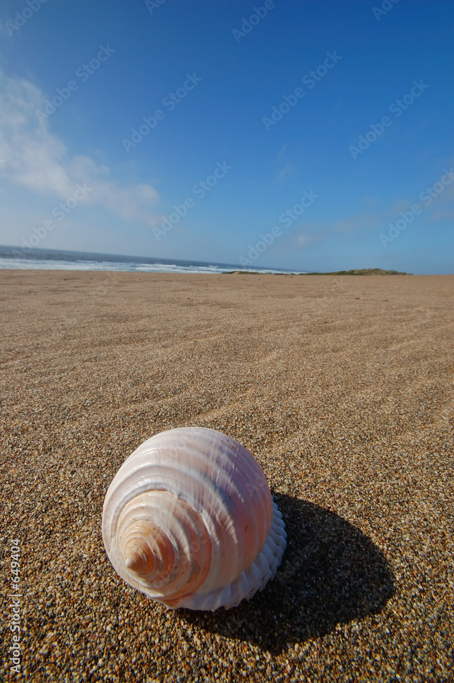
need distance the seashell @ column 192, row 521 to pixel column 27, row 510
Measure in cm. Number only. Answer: 11.6
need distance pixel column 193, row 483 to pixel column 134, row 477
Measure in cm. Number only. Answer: 2.8
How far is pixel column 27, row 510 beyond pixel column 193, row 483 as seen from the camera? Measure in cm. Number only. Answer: 5.4
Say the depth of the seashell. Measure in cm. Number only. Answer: 17.0
